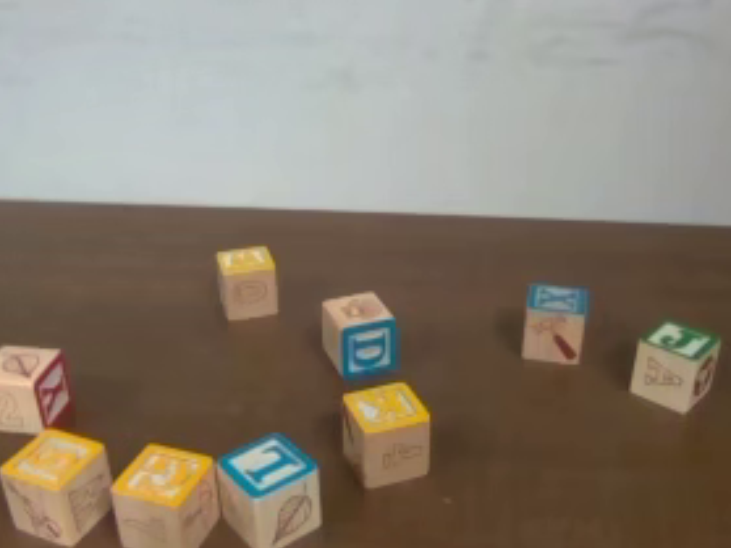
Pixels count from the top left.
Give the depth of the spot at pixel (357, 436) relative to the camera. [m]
Approximately 0.368 m.
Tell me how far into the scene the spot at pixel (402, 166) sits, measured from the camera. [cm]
62.9 cm from the camera.
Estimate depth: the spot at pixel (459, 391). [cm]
Close to 43.2 cm.
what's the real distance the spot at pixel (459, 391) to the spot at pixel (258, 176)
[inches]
About 11.0 in, straight-line.
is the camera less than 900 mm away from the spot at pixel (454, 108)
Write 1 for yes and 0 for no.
1
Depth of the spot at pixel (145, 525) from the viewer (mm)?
About 324 mm from the camera.
